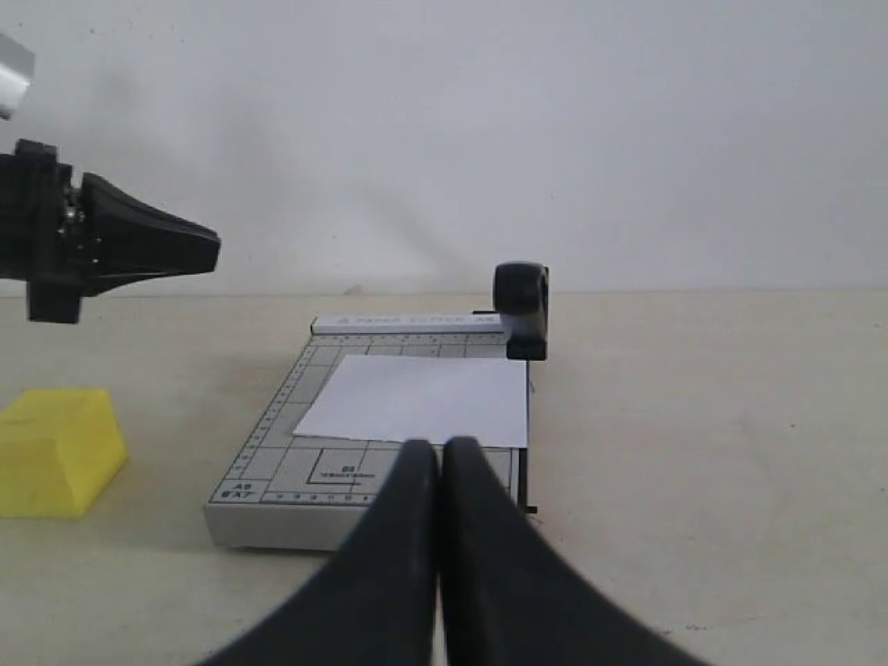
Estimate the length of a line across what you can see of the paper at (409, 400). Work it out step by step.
Actual span ≈ 14.5 cm
Endpoints: (316, 398), (527, 403)
Apparent span = sqrt((527 - 316)^2 + (403 - 398)^2) = 211 px
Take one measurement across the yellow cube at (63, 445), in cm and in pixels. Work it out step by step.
Actual span ≈ 8.3 cm
Endpoints: (63, 389), (63, 516)
Apparent span = 516 - 389 = 127 px
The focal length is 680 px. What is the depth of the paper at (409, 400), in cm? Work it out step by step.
Distance = focal length * actual span / apparent span = 680 * 14.5 / 211 = 46.7 cm
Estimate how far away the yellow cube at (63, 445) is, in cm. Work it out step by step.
Distance = focal length * actual span / apparent span = 680 * 8.3 / 127 = 44.4 cm
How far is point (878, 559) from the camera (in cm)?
36.2
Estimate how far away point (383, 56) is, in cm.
61.6
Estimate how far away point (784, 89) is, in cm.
58.1
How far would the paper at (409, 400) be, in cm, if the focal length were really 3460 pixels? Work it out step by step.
Distance = focal length * actual span / apparent span = 3460 * 14.5 / 211 = 237.8 cm
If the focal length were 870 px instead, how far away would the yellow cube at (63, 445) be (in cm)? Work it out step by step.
Distance = focal length * actual span / apparent span = 870 * 8.3 / 127 = 56.9 cm
